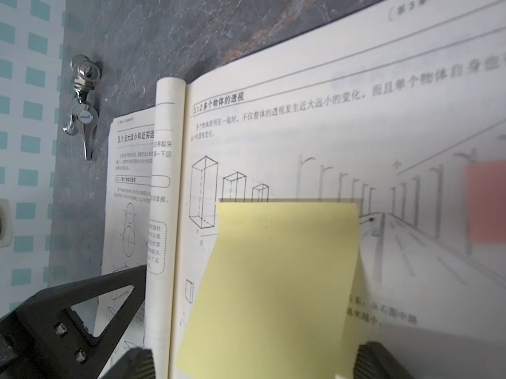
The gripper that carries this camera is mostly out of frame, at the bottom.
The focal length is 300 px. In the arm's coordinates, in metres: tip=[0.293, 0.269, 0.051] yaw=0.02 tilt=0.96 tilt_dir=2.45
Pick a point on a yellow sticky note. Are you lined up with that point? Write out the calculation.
Yellow sticky note: pixel (259, 351)
Spot straight below the gripper: (299, 353)
Error right in the image ~ -0.019 m
Error up in the image ~ -0.004 m
Image right, in the arm's axes = (cos(yaw), sin(yaw)) = (cos(0.02), sin(0.02)) = (1.000, 0.020)
Image up, in the arm's axes = (-sin(yaw), cos(yaw)) = (-0.020, 1.000)
Move = error right * image right + error up * image up = -0.019 * (1.000, 0.020) + (-0.004) * (-0.020, 1.000) = (-0.019, -0.004) m
New position = tip + move = (0.293, 0.269) + (-0.019, -0.004) = (0.274, 0.265) m
Distance to move = sqrt((-0.019)**2 + (-0.004)**2) = 0.019 m
Lined up (within 0.02 m)? 0.019 < 0.02, so yes
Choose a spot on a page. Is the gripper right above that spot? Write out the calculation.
Page: pixel (496, 65)
Spot straight below the gripper: (299, 353)
Error right in the image ~ 0.060 m
Error up in the image ~ 0.085 m
Image right, in the arm's axes = (cos(yaw), sin(yaw)) = (cos(0.02), sin(0.02)) = (1.000, 0.020)
Image up, in the arm's axes = (-sin(yaw), cos(yaw)) = (-0.020, 1.000)
Move = error right * image right + error up * image up = 0.060 * (1.000, 0.020) + 0.085 * (-0.020, 1.000) = (0.058, 0.086) m
New position = tip + move = (0.293, 0.269) + (0.058, 0.086) = (0.351, 0.355) m
Distance to move = sqrt(0.058**2 + 0.086**2) = 0.104 m
Lined up (within 0.02 m)? 0.104 >= 0.02, so no
